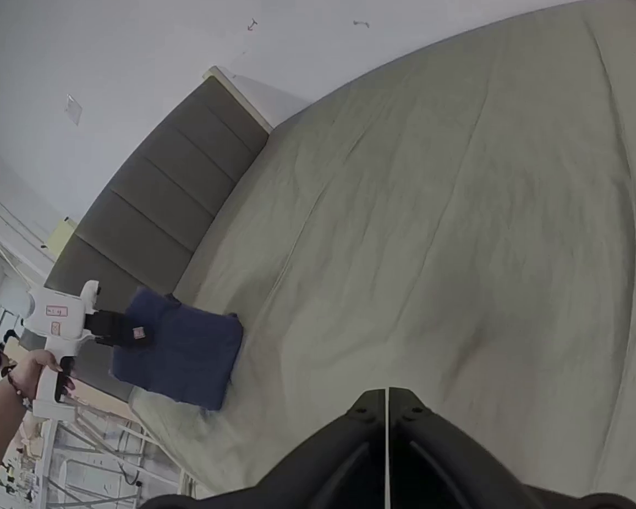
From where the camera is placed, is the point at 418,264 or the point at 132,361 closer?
the point at 418,264

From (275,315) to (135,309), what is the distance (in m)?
0.23

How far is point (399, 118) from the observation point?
59.2cm

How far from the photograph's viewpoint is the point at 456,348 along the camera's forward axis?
0.835 feet

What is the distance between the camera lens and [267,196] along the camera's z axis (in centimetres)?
79.7

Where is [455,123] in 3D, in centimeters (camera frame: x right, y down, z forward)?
(22.0, -22.3, 45.7)

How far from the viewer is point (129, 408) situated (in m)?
0.70

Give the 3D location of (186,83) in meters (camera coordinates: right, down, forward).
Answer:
(-0.631, -0.762, 1.230)

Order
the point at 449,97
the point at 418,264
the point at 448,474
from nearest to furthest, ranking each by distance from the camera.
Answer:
the point at 448,474 < the point at 418,264 < the point at 449,97

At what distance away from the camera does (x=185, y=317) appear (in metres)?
0.47

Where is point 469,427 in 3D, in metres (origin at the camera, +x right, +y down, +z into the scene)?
(0.116, 0.141, 0.205)

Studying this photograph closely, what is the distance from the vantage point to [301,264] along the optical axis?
1.652ft

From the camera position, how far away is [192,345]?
0.46 meters

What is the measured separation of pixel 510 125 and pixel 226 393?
590 millimetres

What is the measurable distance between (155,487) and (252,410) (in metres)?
1.50

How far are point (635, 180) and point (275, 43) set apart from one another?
3.799 ft

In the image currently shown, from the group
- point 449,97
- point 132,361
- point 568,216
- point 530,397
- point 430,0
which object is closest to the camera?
point 530,397

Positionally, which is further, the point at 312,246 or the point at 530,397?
the point at 312,246

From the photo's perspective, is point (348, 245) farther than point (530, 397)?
Yes

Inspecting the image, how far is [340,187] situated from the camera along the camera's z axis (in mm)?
568

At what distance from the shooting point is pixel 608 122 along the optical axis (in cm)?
25.3

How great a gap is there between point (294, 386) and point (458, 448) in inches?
12.87

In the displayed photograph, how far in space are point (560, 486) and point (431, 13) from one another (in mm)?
1097
